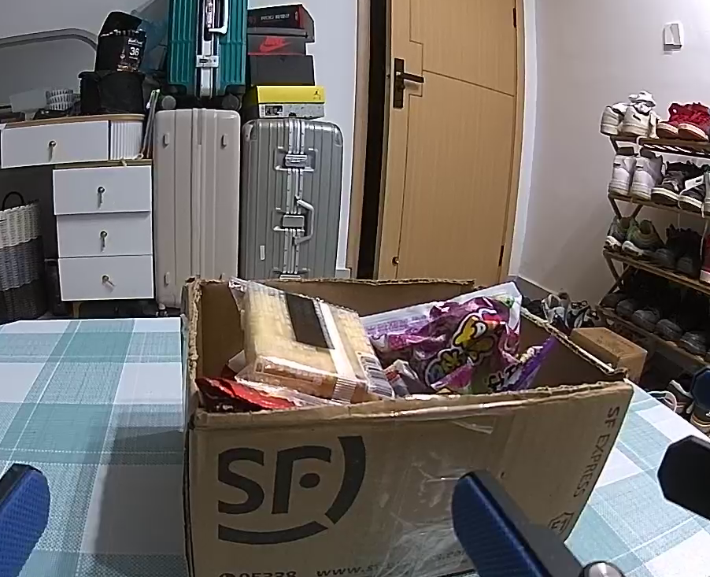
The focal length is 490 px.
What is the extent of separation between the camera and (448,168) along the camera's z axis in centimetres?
262.9

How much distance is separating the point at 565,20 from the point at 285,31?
1.70m

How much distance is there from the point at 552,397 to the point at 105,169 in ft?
6.37

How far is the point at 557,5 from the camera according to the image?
241.7cm

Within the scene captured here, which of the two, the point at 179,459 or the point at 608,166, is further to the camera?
the point at 608,166

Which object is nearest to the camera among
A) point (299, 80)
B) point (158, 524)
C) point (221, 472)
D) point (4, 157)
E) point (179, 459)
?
point (221, 472)

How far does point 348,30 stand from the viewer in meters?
2.31

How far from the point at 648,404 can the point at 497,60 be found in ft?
8.65

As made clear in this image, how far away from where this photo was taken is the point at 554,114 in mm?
2612

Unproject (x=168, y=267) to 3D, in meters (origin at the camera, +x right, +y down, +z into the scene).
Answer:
(-0.775, -0.097, 1.919)

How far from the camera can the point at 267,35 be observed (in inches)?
76.84

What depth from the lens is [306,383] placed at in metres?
0.23

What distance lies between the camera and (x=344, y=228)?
2.61 m

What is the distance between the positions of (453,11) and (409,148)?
0.89m

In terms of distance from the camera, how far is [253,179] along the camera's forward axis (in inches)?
75.95

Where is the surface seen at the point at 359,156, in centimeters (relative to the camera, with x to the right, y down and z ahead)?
(4.0, -69.7, 250.8)

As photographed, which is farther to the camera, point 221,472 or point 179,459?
point 179,459

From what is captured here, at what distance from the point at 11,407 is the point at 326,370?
32.0 centimetres

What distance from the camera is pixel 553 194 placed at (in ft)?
8.78

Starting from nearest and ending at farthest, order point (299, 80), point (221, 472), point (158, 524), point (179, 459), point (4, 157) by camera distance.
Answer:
1. point (221, 472)
2. point (158, 524)
3. point (179, 459)
4. point (4, 157)
5. point (299, 80)

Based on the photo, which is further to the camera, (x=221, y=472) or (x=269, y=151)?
(x=269, y=151)

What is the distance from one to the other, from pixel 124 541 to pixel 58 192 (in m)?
1.89

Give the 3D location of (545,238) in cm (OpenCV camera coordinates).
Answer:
(116.0, -31.5, 277.1)
